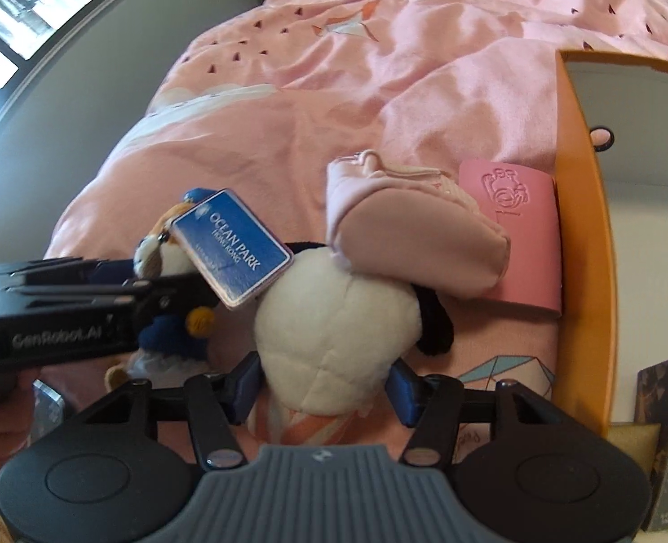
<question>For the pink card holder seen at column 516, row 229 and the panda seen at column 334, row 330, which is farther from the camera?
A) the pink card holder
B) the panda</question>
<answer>A</answer>
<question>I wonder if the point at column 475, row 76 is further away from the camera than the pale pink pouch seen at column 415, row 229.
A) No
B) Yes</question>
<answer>B</answer>
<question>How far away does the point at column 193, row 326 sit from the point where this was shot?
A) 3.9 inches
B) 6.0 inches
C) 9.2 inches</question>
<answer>B</answer>
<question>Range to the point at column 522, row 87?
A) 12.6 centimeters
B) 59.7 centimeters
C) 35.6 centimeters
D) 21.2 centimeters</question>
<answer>D</answer>
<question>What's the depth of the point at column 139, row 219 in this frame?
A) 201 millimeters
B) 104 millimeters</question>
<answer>A</answer>
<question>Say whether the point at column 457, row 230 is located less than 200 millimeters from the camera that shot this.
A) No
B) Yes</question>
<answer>B</answer>
